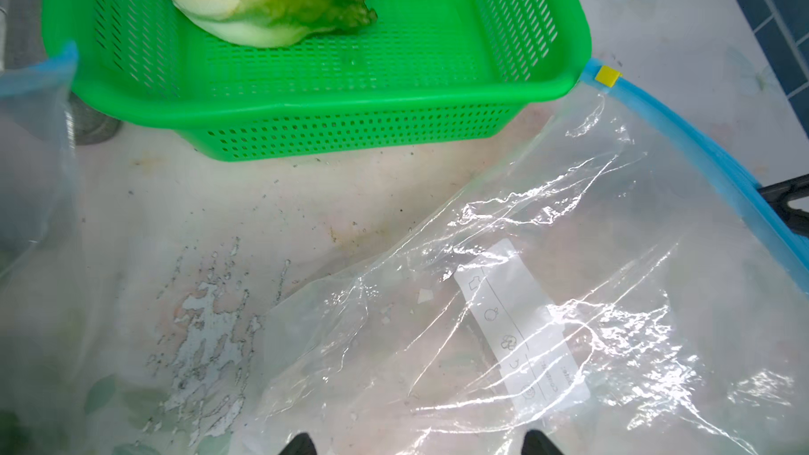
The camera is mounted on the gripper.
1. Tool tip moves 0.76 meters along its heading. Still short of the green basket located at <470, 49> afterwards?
Nope.
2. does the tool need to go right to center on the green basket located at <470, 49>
Yep.
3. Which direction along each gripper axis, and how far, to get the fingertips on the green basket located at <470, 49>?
Right: 0.060 meters, up: 0.140 meters, forward: 0.343 meters.
